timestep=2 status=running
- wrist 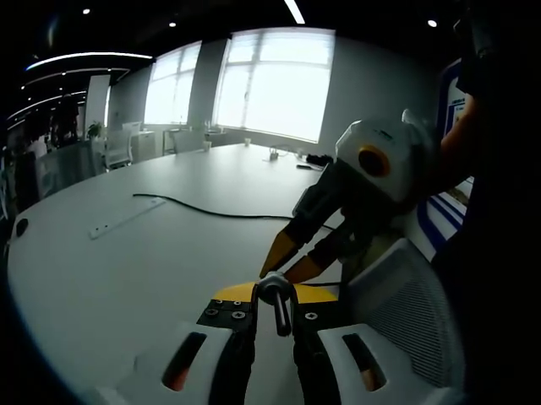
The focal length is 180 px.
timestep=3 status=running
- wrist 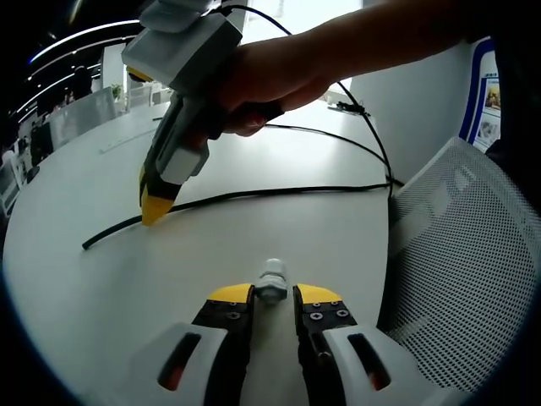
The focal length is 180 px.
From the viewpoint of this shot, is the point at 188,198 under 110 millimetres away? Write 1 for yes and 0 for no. 0
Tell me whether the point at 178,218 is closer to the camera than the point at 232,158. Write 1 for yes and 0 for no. 1
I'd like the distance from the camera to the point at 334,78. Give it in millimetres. The distance between the lens and the point at 334,78 is 99 millimetres.
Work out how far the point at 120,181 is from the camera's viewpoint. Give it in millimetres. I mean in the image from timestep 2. The camera depth at the point at 120,181 is 611 millimetres.
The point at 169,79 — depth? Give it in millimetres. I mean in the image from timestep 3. The camera's distance to the point at 169,79 comes out to 72 millimetres.
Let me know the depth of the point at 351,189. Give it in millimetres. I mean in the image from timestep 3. The camera's distance to the point at 351,189 comes out to 251 millimetres.
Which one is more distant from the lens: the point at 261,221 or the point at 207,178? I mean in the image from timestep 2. As for the point at 261,221 and the point at 207,178, the farther away is the point at 207,178.
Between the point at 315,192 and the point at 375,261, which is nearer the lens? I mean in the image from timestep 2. In the comparison between the point at 375,261 and the point at 315,192, the closer to the camera is the point at 315,192.
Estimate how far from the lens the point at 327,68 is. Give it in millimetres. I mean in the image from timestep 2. The point at 327,68 lies at roughly 1873 millimetres from the camera.
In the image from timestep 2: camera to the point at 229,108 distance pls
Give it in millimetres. The camera sees the point at 229,108 at a depth of 2715 millimetres.
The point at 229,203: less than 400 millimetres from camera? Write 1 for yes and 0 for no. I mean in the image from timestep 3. 1
